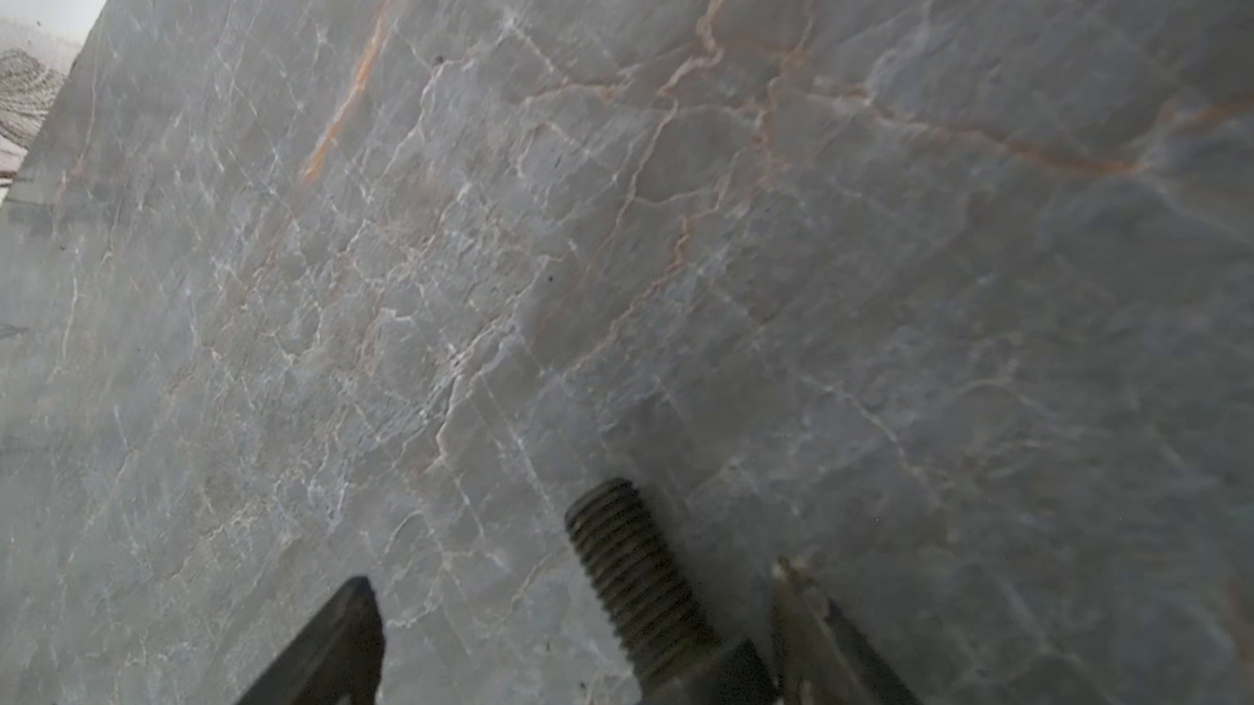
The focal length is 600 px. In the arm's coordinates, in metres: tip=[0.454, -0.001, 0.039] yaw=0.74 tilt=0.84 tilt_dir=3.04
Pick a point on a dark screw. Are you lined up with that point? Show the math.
Dark screw: at (706, 686)
Going straight down, the gripper lands at: (624, 577)
Error right in the image ≈ 0.017 m
Error up in the image ≈ -0.011 m
Image right, in the arm's axes = (cos(yaw), sin(yaw)) = (cos(0.74), sin(0.74)) = (0.738, 0.674)
Image up, in the arm's axes = (-sin(yaw), cos(yaw)) = (-0.674, 0.738)
Move = error right × image right + error up × image up = 0.017 × (0.738, 0.674) + (-0.011) × (-0.674, 0.738) = (0.020, 0.003) m
New position = tip + move = (0.454, -0.001) + (0.020, 0.003) = (0.474, 0.002) m
Length of the move = √(0.020² + 0.003²) = 0.02022 m
Lined up (within 0.02 m)? 0.02022 ≥ 0.02, so no
